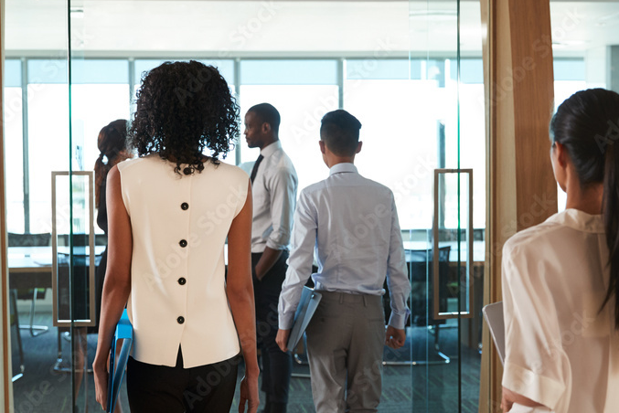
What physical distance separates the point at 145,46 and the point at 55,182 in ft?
20.5

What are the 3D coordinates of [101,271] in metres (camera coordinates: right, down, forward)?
(-1.00, 0.31, 3.58)

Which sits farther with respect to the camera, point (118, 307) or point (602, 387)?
point (118, 307)

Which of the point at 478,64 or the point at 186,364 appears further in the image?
the point at 478,64

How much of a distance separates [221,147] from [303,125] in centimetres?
723

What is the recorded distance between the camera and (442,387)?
3237 mm

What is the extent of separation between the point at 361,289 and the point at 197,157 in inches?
49.1

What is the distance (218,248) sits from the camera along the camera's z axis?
80.6 inches

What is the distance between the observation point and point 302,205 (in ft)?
10.2

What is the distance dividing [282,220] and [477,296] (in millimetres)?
1421

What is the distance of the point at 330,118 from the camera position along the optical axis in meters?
3.23

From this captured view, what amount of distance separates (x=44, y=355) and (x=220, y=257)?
4.53ft

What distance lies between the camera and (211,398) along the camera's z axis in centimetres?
200

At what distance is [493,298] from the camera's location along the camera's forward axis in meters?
3.22

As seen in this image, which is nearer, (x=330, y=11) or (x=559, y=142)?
(x=559, y=142)

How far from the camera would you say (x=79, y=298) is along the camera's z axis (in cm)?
299

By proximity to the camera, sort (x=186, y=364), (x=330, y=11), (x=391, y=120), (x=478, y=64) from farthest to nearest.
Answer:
(x=391, y=120)
(x=330, y=11)
(x=478, y=64)
(x=186, y=364)

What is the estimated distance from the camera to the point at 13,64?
10.0 ft

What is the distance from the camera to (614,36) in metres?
6.92

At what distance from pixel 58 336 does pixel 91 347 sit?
369 centimetres

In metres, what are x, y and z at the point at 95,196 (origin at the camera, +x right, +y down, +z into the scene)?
(-0.99, -0.04, 3.47)

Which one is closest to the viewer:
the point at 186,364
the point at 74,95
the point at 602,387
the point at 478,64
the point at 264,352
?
the point at 602,387

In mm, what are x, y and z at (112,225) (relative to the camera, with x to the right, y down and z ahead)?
(-529, 50, 1998)
